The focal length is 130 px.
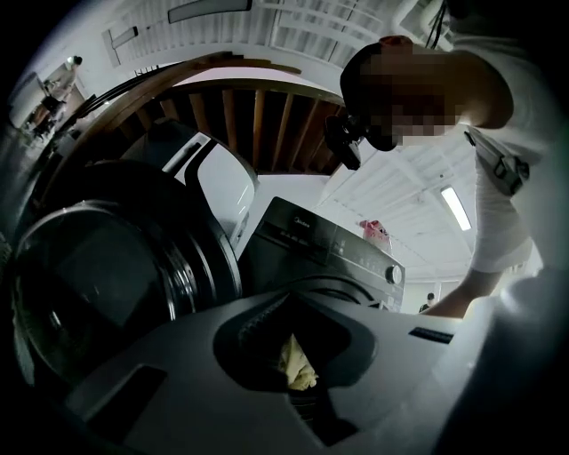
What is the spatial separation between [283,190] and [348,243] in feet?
5.48

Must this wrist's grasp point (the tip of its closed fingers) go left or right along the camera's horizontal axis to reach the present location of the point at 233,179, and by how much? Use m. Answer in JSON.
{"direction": "left", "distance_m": 0.222}

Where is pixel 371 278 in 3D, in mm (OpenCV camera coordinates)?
(272, 165, 368)

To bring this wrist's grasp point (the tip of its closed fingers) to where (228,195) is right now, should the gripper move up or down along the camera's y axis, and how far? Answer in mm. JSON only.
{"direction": "up", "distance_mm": 177}

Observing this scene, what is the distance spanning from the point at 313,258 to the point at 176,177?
54.4 centimetres

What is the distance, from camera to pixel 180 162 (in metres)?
0.41

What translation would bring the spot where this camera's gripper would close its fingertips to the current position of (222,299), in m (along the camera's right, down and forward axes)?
(-0.123, 0.081, 0.105)

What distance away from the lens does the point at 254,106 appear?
2.977 feet

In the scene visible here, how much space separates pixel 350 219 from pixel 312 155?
206.6 cm

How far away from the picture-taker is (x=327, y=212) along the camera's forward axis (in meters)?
3.31

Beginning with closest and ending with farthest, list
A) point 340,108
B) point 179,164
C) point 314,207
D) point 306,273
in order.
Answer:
point 306,273 < point 179,164 < point 340,108 < point 314,207

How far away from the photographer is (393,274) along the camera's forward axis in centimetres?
38.3

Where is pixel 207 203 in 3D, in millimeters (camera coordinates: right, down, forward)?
(-282, -83, 443)

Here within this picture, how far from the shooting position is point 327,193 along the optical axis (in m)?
2.40

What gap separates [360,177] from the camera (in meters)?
2.01

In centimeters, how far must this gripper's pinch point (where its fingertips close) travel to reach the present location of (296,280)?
22.8

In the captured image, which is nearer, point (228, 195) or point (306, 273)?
point (306, 273)

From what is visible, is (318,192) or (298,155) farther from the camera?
(318,192)

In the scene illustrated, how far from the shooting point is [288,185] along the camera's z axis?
6.506ft

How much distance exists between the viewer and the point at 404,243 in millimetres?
3095

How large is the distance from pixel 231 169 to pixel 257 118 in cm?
96.5

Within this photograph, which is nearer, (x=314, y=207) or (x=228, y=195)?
(x=228, y=195)

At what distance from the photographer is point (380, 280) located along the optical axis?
1.234 ft

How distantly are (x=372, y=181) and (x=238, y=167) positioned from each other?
2.26 metres

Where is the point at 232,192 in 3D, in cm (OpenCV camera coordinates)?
(-21.5, -14.1, 51.5)

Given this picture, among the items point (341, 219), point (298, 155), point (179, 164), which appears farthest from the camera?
point (341, 219)

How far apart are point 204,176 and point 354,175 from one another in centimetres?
205.7
